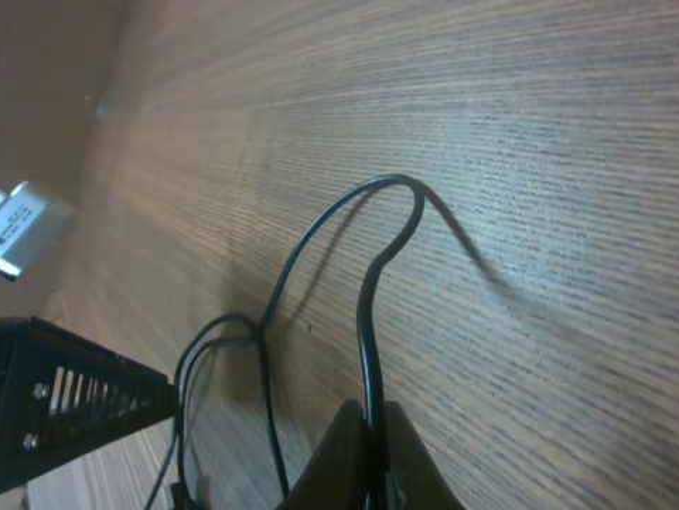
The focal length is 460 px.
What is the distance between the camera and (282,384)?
0.212 metres

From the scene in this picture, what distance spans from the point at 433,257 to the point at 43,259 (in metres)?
0.828

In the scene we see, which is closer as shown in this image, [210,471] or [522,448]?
[522,448]

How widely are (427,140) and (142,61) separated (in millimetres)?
518

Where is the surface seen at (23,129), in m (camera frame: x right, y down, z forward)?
(-0.482, -0.192, 0.735)

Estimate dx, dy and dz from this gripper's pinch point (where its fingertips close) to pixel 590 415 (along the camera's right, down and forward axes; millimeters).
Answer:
(54, 5, 12)

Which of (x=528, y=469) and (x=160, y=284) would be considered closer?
(x=528, y=469)

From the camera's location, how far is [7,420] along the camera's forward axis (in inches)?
7.63

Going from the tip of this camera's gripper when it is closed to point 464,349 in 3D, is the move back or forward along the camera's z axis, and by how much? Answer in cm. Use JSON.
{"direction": "forward", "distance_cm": 4.4}

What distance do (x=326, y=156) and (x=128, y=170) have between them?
1.239 feet

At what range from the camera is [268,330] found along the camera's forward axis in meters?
0.229

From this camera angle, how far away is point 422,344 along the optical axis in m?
0.152

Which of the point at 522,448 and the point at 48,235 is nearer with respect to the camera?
the point at 522,448

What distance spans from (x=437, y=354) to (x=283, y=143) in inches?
6.07

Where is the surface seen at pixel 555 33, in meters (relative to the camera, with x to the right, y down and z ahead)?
(0.066, -0.067, 0.133)

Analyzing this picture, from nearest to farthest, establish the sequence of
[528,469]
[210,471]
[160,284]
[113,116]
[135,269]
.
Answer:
[528,469] → [210,471] → [160,284] → [135,269] → [113,116]

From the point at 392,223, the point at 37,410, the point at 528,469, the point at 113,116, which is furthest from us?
the point at 113,116

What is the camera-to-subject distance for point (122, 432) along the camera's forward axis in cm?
22.8

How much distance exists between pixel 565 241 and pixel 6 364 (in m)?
0.216

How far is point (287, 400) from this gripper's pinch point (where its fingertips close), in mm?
120

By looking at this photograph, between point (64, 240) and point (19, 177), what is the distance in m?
0.114

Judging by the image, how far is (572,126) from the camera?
124 mm

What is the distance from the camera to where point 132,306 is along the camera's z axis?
1.350ft

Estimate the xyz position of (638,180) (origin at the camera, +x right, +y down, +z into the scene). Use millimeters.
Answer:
(74, -18, 108)

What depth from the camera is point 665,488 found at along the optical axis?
0.303ft

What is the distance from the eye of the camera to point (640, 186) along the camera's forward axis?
0.351ft

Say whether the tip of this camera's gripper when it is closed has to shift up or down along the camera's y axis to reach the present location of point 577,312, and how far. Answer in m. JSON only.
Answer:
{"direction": "up", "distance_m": 0.020}
